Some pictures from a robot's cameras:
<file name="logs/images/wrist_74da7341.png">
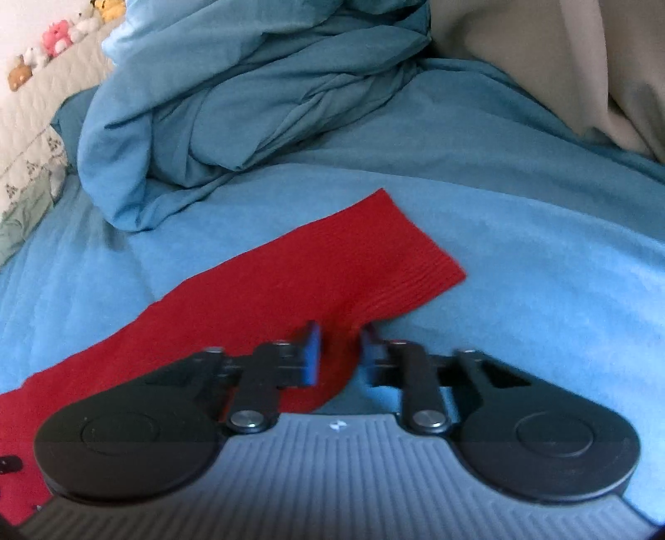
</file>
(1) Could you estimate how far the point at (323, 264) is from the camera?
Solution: 16 cm.
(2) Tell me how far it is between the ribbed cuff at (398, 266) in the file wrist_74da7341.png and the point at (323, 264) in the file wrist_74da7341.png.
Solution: 4 cm.
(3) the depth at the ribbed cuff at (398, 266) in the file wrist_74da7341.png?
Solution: 14 cm.
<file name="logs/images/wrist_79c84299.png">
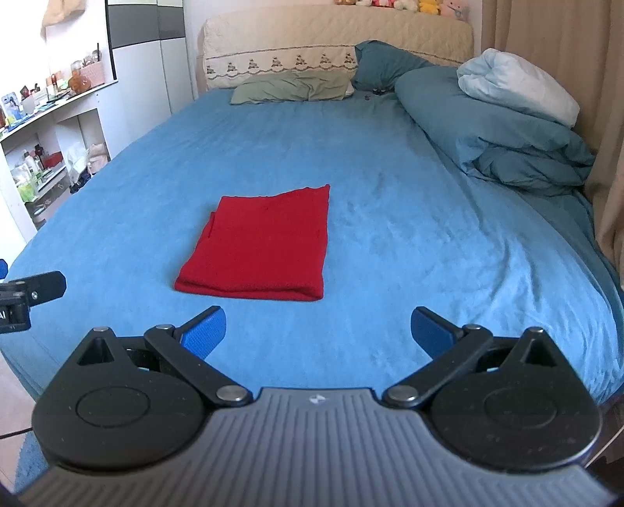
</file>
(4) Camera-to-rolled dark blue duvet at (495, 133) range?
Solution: 61 cm.
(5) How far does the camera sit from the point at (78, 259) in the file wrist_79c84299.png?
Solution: 48 cm.
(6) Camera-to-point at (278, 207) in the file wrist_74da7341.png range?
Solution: 21 cm.
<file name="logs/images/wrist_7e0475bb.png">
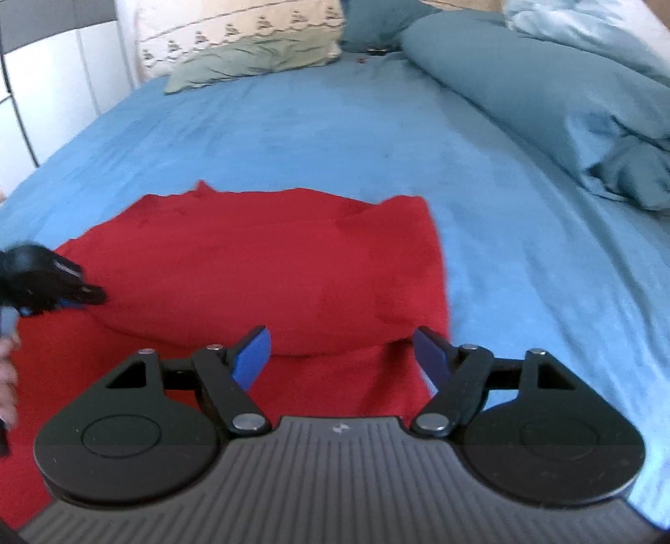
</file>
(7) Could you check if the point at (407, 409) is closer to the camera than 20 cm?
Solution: Yes.
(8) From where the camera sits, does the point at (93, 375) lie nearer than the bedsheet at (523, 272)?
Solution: Yes.
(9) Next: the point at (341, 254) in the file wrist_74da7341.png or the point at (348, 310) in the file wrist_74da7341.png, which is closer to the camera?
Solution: The point at (348, 310) in the file wrist_74da7341.png.
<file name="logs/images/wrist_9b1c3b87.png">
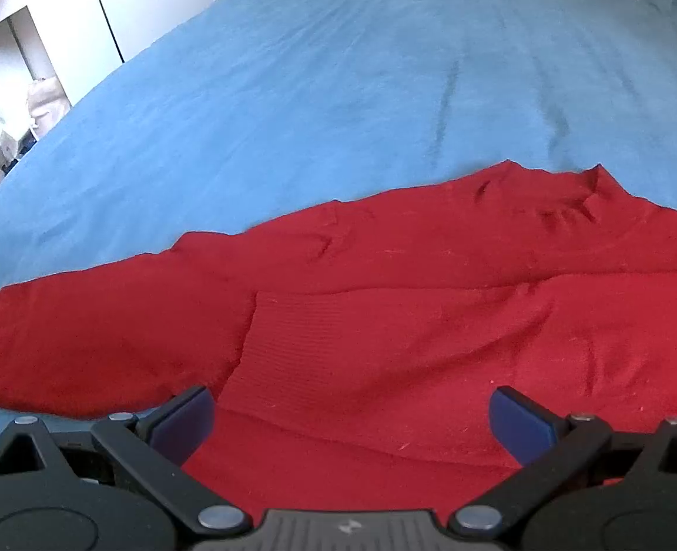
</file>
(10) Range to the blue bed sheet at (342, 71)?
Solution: 49 cm.
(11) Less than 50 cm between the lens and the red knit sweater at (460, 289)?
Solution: Yes.
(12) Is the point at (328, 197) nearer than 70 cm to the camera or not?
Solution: Yes.
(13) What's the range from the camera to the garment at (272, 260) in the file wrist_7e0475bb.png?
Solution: 24 cm.
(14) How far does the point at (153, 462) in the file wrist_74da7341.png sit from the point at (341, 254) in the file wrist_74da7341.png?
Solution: 13 cm.
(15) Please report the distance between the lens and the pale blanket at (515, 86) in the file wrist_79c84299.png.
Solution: 53 cm.
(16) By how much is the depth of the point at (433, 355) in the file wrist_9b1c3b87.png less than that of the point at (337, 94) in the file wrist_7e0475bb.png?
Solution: 38 cm.
